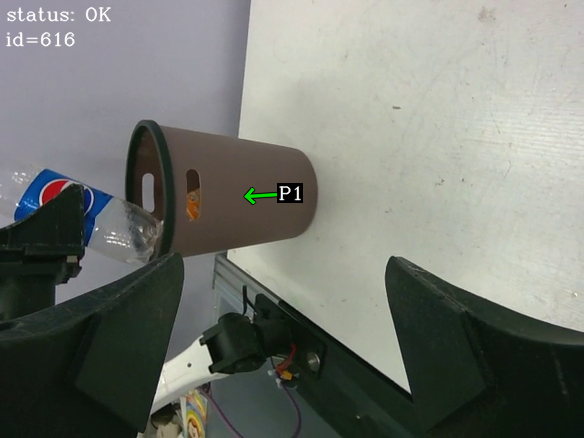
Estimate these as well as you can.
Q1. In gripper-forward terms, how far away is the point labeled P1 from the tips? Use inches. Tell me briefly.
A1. 9.8 inches or so.

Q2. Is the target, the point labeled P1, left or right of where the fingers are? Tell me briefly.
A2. Easy: left.

